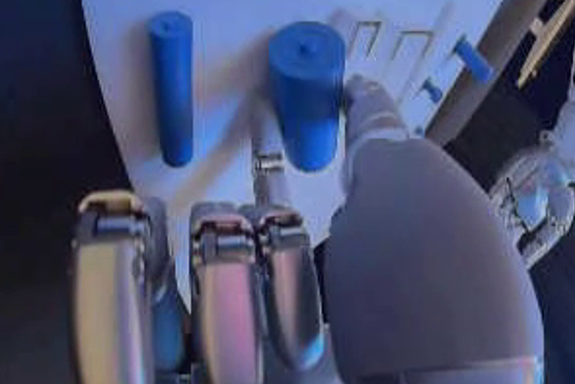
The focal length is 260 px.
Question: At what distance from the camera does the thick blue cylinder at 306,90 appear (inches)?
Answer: It's 4.0 in away.

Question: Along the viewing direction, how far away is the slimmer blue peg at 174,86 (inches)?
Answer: Somewhere near 3.0 in.

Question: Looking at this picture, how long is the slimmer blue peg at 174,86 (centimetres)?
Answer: 4.8 cm end to end.

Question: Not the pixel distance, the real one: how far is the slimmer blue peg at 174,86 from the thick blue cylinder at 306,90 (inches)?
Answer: About 2.0 in, straight-line.

